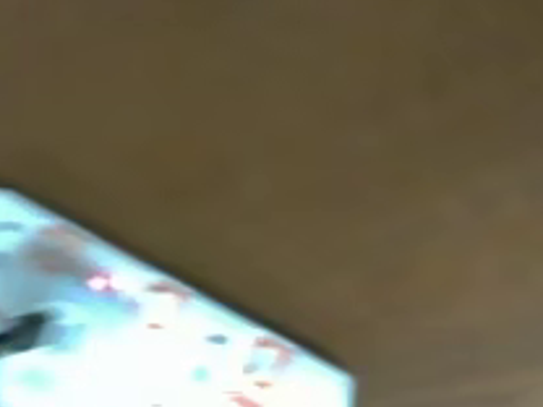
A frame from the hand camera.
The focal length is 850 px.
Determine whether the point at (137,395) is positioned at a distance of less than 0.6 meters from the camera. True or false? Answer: True.
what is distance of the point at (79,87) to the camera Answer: ~0.419 meters.
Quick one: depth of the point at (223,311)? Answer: ~0.384 meters.
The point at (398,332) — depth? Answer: ~0.390 meters.
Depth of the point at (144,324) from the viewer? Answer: ~0.381 meters.
